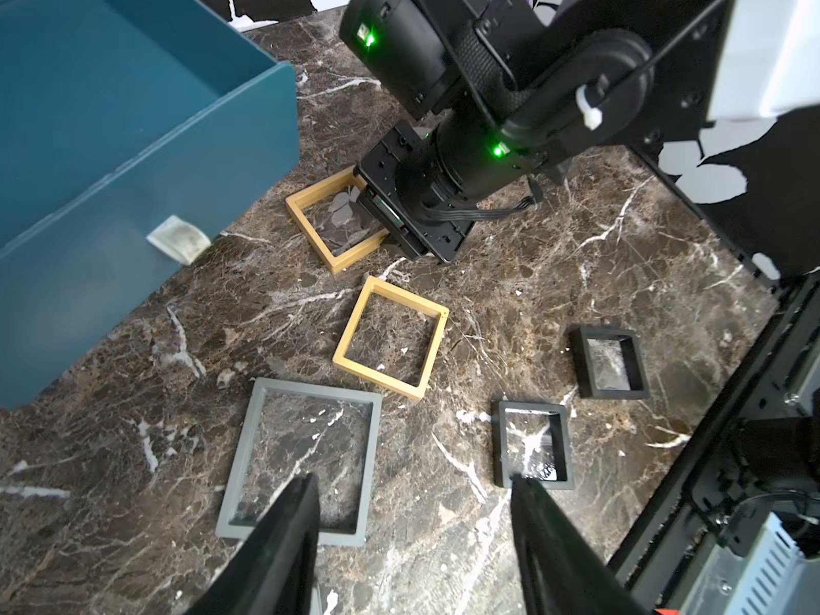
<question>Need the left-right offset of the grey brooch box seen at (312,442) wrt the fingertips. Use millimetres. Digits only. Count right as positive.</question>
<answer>-95</answer>
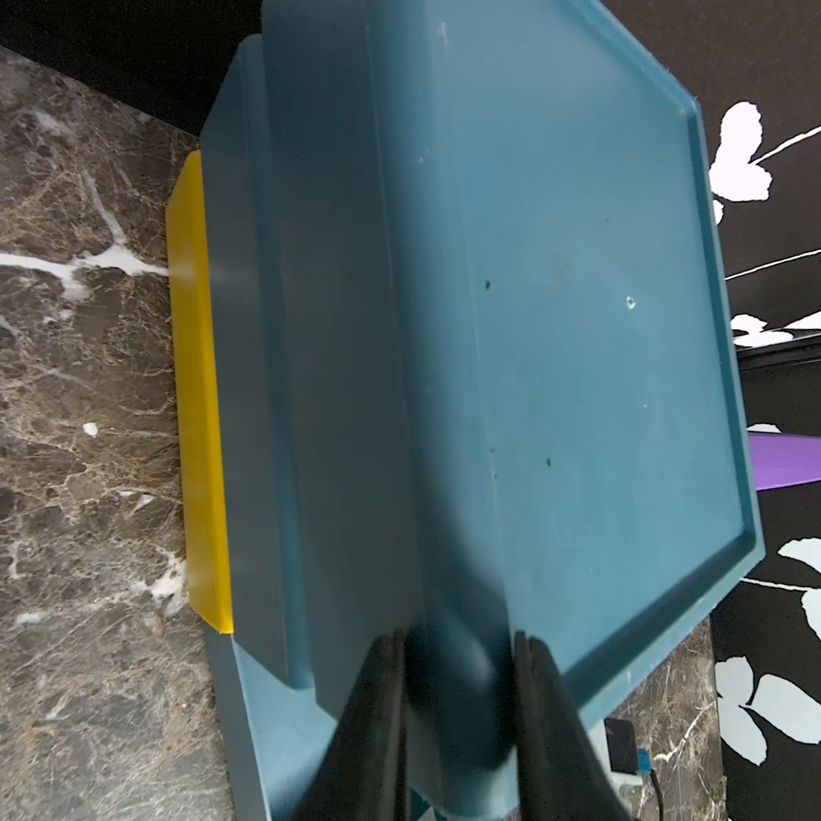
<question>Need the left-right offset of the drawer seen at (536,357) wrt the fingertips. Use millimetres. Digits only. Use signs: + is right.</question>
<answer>17</answer>
